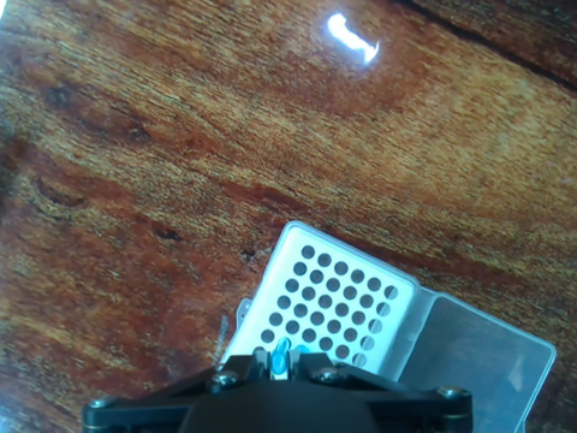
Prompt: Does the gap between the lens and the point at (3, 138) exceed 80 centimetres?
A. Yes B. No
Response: B

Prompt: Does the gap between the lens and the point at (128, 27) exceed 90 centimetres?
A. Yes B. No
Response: B

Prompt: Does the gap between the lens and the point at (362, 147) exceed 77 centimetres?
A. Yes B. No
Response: B

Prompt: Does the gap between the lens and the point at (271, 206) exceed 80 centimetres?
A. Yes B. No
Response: B

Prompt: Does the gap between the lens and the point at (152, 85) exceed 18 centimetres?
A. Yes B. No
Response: A

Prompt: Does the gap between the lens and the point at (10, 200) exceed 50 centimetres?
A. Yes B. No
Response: B

